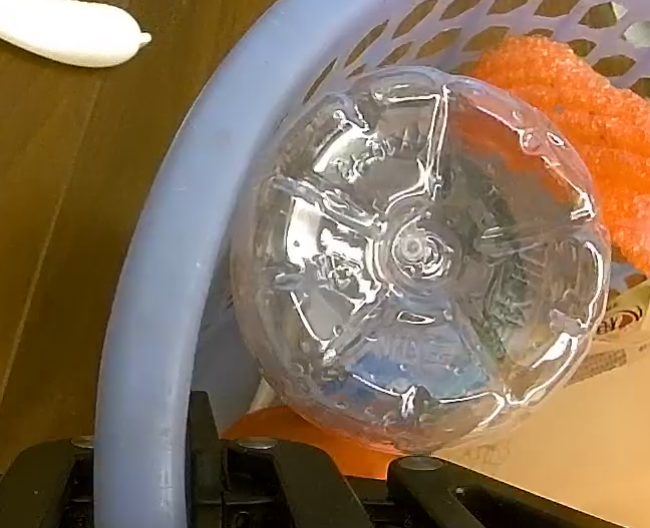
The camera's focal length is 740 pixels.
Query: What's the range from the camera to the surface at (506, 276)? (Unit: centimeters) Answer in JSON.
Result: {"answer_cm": 14.8}
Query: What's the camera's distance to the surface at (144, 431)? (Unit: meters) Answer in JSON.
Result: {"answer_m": 0.092}
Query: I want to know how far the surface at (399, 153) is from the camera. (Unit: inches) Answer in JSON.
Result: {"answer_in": 5.7}
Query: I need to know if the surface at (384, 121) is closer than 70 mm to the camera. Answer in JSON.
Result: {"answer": false}
